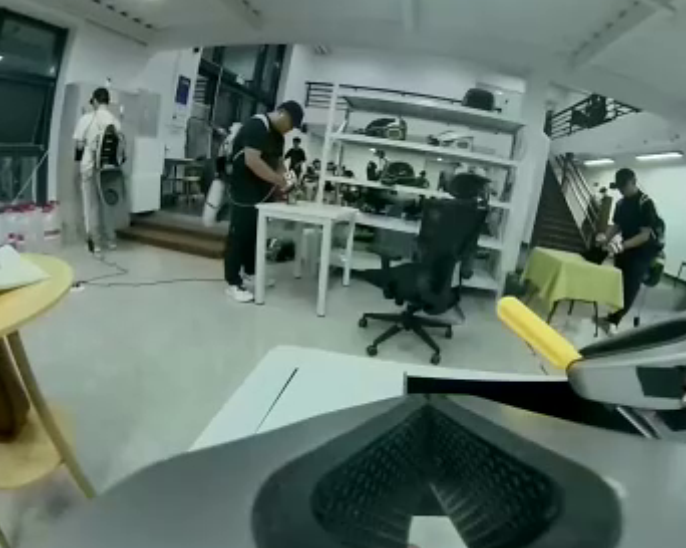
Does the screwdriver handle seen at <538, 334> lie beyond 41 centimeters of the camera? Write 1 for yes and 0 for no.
0
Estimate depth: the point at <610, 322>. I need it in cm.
222.6 centimeters.
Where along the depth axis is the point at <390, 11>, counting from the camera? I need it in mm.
2527 millimeters.
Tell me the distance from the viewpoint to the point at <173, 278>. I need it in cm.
274.5 centimeters.
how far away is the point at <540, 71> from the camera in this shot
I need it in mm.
2452 millimeters.
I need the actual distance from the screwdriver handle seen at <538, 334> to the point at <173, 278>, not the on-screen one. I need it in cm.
306.8 centimeters.
